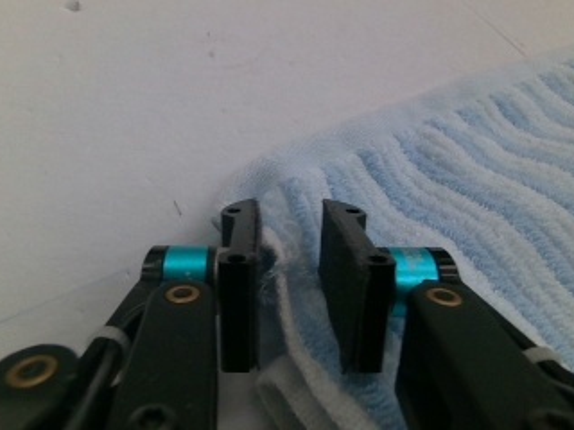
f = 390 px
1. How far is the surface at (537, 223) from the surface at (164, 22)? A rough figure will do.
Looks like 15 centimetres.
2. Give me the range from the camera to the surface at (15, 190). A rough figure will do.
Close to 10 centimetres.
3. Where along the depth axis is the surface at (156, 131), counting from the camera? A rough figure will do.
13 centimetres, roughly.
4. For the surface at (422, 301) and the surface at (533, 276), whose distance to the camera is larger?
Probably the surface at (533, 276).
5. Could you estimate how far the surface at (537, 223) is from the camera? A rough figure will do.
That's 12 centimetres.
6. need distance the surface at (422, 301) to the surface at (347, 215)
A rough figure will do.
Close to 3 centimetres.
